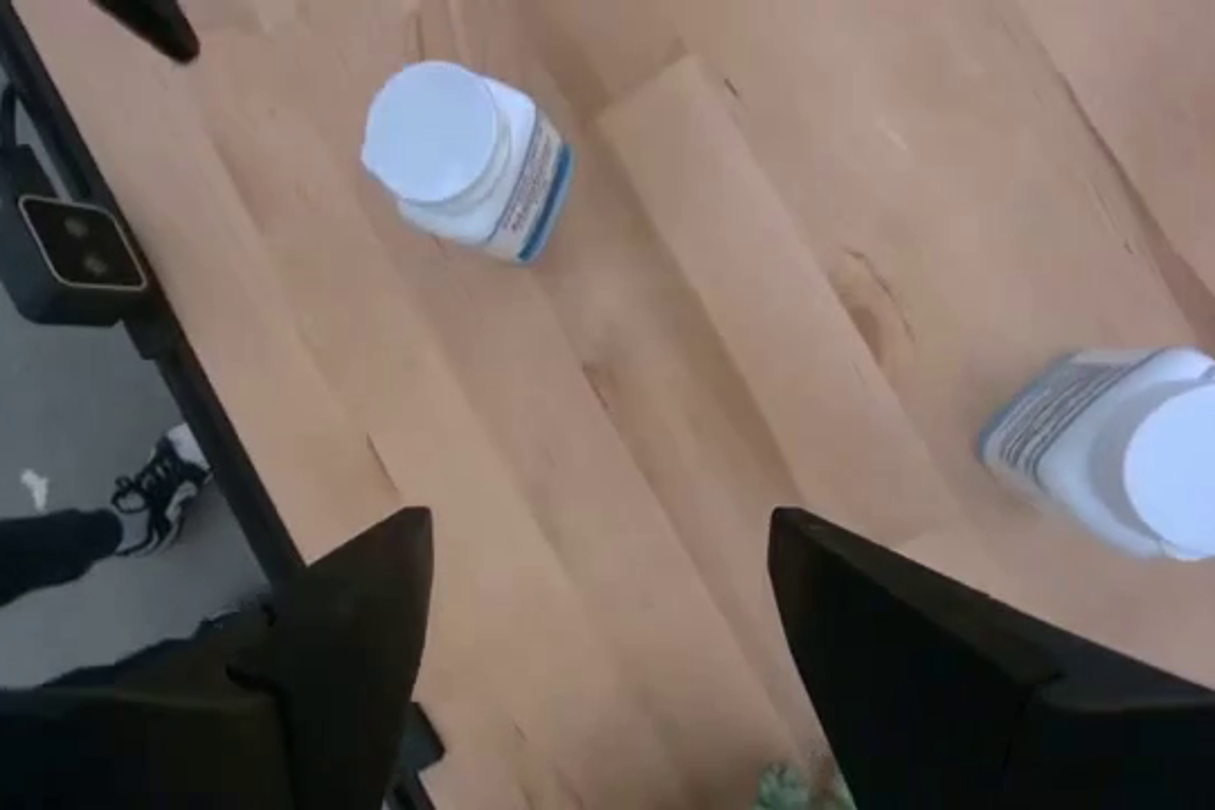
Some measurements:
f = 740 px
Would the small black box at (55, 239) mostly fit inside a crop of the image's left half? yes
If a crop mistakenly cut the small black box at (55, 239) out of the photo, which half was removed, right or left? left
